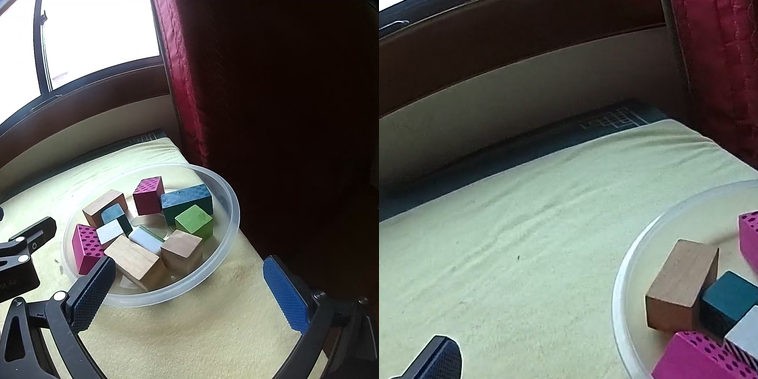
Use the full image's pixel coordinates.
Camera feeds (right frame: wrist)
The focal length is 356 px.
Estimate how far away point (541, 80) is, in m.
0.499
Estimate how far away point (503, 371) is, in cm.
21.9
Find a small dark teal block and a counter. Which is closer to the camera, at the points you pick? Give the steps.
Small dark teal block: at (733, 300), depth ≈ 19.5 cm
Counter: at (470, 282), depth ≈ 29.3 cm
Comparison: 19.5 < 29.3
Closer to the camera: small dark teal block
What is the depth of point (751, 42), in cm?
33.3
